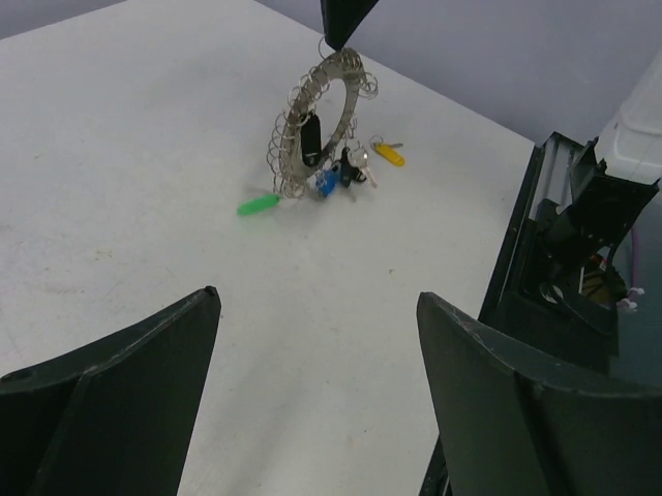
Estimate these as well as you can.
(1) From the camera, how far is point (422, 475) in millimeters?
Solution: Approximately 330 mm
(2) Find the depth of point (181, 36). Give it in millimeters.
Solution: Approximately 636 mm
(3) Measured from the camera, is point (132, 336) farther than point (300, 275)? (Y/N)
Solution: N
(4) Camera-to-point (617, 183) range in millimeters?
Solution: Approximately 403 mm
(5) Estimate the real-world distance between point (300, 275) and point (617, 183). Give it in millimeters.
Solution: Approximately 332 mm
